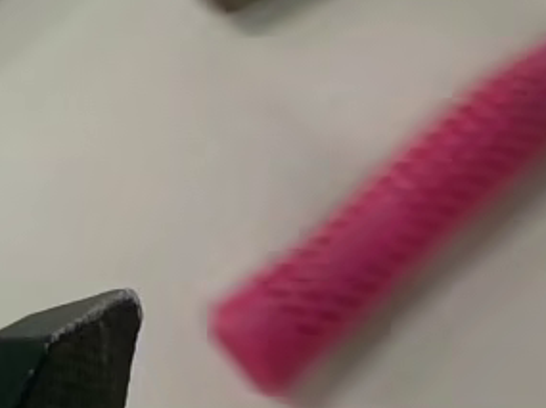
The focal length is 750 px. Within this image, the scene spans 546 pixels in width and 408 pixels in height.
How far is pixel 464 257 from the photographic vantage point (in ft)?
0.506

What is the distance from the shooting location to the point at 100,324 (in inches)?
3.50

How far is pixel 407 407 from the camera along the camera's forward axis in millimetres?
143

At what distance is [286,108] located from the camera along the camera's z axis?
18.2 cm

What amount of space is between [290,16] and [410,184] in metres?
0.065

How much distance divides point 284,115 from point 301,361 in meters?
0.064

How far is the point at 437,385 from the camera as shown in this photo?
0.471 ft

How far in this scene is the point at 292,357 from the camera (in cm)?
14.2

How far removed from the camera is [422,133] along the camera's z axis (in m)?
0.156

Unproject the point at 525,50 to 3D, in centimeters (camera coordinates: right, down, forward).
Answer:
(5.9, -3.6, 17.3)

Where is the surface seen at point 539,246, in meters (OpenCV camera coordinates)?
(0.056, 0.009, 0.152)

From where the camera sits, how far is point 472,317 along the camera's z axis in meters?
0.148

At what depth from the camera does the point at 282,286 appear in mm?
147

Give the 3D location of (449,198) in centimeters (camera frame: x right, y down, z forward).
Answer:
(3.6, -0.1, 14.9)
